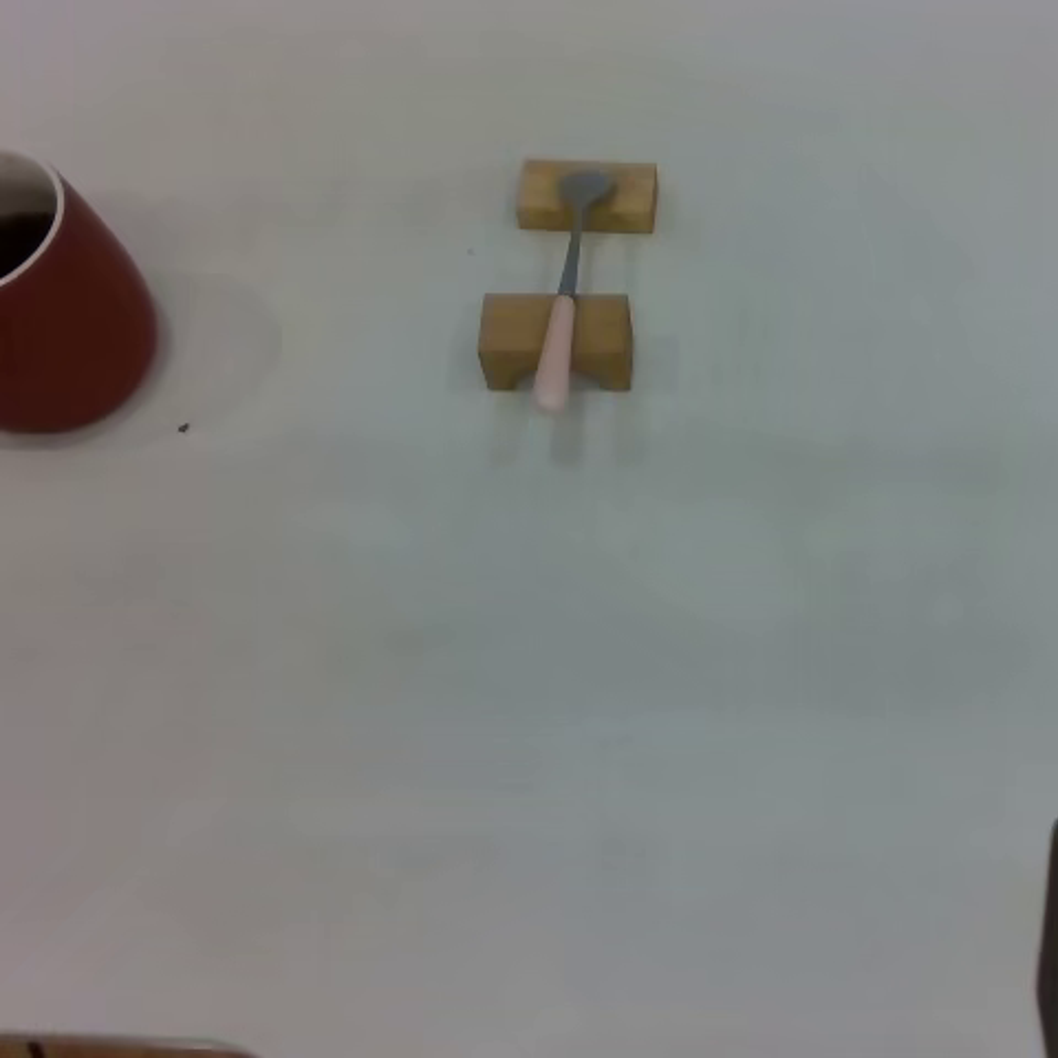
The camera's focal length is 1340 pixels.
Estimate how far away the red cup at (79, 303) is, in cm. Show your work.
Real span ≈ 9.3 cm
Edges: (79, 197), (79, 426)
Span in pixels = 426 - 197 = 229 px
Depth = focal length × real span / span in pixels = 1340 × 9.3 / 229 = 54.4 cm
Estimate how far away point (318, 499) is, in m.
0.549
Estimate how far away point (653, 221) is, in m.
0.625
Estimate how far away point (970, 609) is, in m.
0.528
